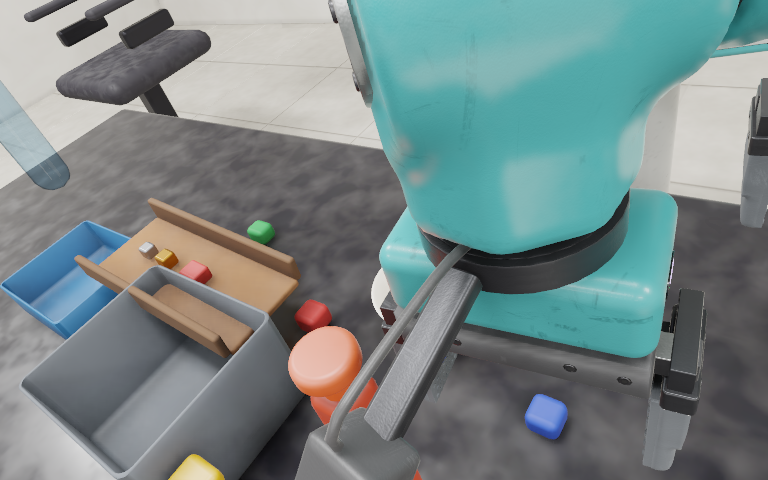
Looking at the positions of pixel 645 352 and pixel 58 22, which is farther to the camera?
pixel 58 22

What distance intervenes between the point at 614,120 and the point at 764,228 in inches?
18.24

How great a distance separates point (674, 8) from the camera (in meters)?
0.10

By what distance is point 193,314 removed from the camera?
19.44 inches

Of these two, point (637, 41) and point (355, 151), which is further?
point (355, 151)

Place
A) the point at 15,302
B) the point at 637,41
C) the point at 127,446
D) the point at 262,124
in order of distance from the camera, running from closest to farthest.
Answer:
the point at 637,41 → the point at 127,446 → the point at 15,302 → the point at 262,124

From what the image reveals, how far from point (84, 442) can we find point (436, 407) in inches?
10.46

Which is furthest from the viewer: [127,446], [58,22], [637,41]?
[58,22]

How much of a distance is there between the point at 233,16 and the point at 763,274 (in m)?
4.44

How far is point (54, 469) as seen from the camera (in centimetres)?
49.1

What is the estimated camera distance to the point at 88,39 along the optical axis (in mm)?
4278

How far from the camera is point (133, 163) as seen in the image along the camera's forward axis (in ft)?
3.08

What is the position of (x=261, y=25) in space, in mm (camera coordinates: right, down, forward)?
(-931, -1631, 4054)

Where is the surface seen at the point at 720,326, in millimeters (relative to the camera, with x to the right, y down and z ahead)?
(268, 69, 425)

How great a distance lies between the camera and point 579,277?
0.521 feet

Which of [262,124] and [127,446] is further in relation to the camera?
[262,124]

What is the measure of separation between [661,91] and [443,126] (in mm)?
57

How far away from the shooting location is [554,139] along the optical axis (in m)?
0.12

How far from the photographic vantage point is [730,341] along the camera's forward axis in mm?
413

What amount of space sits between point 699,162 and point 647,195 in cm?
180.2

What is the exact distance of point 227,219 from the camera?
0.73m

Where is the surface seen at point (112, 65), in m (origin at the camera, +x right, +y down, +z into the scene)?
(-1.105, -0.710, 2.171)

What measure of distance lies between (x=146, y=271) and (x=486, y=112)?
471 mm
